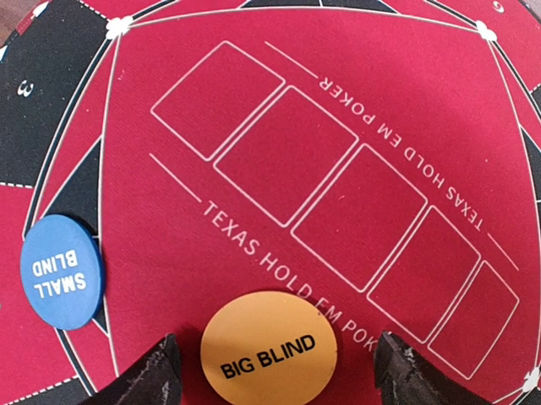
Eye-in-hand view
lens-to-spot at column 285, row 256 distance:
10 centimetres
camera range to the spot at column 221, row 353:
9 centimetres
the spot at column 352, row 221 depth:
10 centimetres
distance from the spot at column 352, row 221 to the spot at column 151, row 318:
8 centimetres
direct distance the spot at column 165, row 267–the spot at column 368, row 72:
11 centimetres
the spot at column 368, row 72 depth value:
11 centimetres
